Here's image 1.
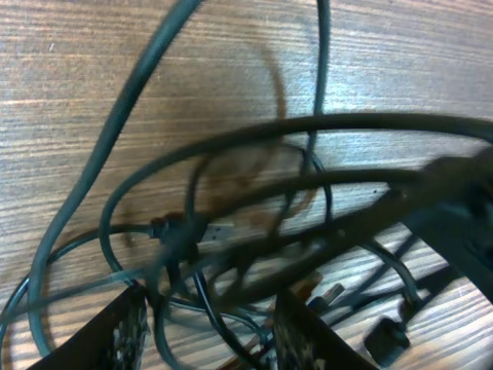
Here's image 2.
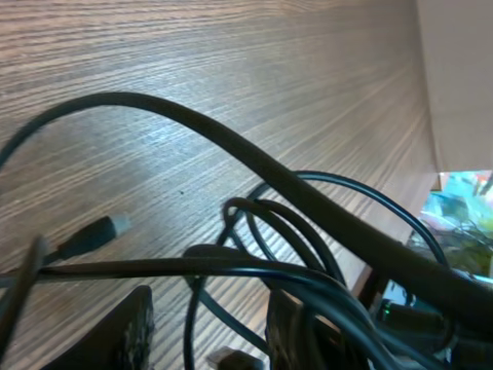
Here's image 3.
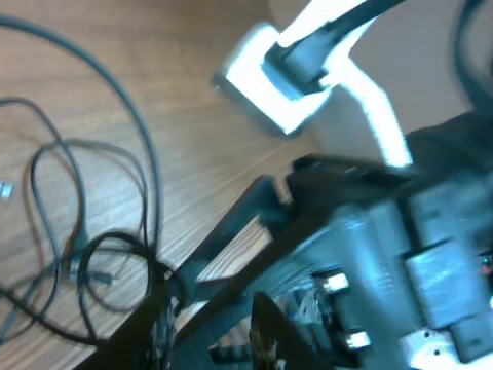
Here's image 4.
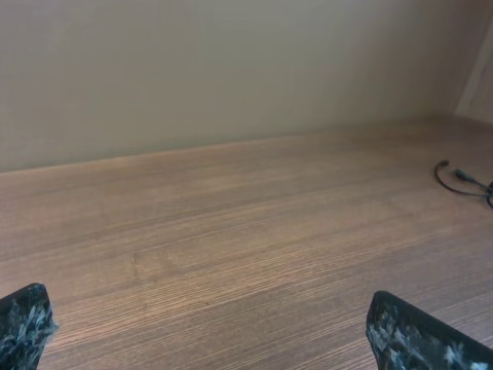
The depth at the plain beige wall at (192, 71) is 23.7in.
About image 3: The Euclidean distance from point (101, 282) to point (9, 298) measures 3.0in.
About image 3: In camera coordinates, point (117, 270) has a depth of 12.0in.
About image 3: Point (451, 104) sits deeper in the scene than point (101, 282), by 18.7in.
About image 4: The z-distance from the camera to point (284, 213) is 18.5in.
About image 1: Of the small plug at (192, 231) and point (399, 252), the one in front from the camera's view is the small plug at (192, 231).
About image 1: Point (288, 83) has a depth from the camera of 6.0in.
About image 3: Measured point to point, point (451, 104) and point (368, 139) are 7.3in apart.
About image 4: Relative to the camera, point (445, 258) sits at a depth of 16.2in.
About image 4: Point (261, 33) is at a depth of 24.8in.
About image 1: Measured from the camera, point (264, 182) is 6.2in away.
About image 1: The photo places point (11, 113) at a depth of 4.1in.
